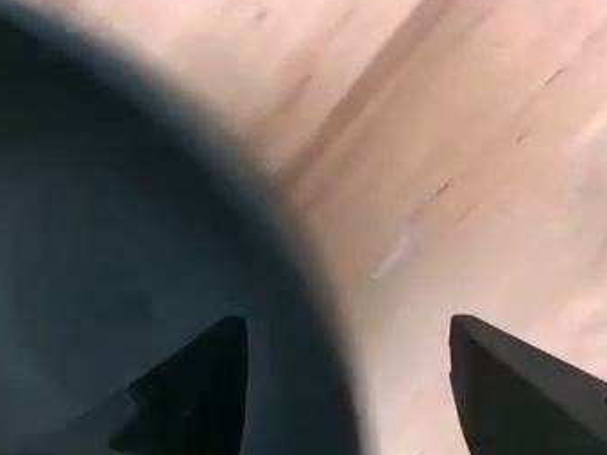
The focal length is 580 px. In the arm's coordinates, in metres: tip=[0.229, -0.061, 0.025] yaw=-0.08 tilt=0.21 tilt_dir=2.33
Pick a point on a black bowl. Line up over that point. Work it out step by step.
Black bowl: pixel (2, 228)
Going straight down, the gripper lands at: (365, 286)
Gap right in the image: about -0.101 m
Gap up in the image: about 0.013 m
Image right, in the arm's axes = (cos(yaw), sin(yaw)) = (cos(-0.08), sin(-0.08)) = (0.997, -0.080)
Image up, in the arm's axes = (-sin(yaw), cos(yaw)) = (0.080, 0.997)
Move = gap right * image right + gap up * image up = -0.101 * (0.997, -0.080) + 0.013 * (0.080, 0.997) = (-0.100, 0.021) m
Target = tip + move = (0.229, -0.061) + (-0.100, 0.021) = (0.129, -0.040) m
Distance to move = sqrt((-0.100)^2 + 0.021^2) = 0.102 m
Already lined up (within 0.02 m)? 0.102 >= 0.02, so no
